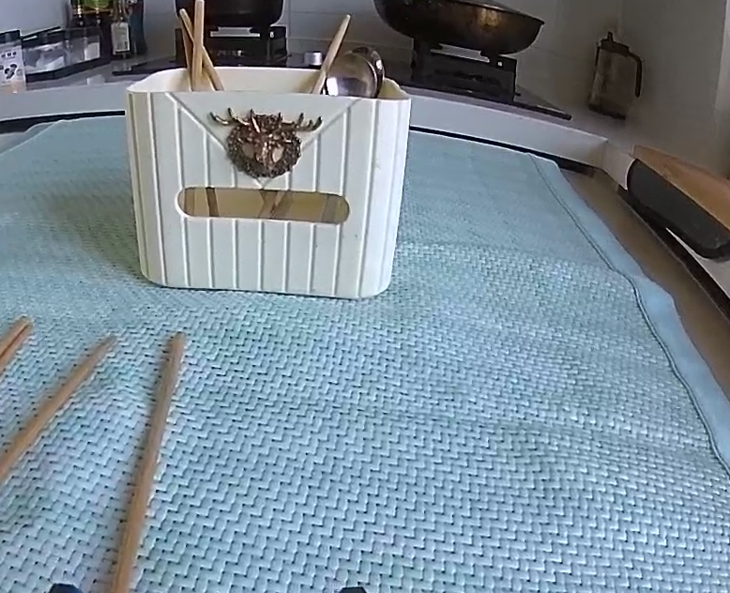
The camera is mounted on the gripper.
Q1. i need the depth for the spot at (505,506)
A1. 22.8 centimetres

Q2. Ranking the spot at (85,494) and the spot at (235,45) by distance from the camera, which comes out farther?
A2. the spot at (235,45)

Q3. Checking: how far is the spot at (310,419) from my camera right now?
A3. 25.8 centimetres

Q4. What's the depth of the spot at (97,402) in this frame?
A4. 23.8 centimetres

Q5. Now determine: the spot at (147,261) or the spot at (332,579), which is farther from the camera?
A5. the spot at (147,261)

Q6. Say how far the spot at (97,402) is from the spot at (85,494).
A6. 5.5 centimetres

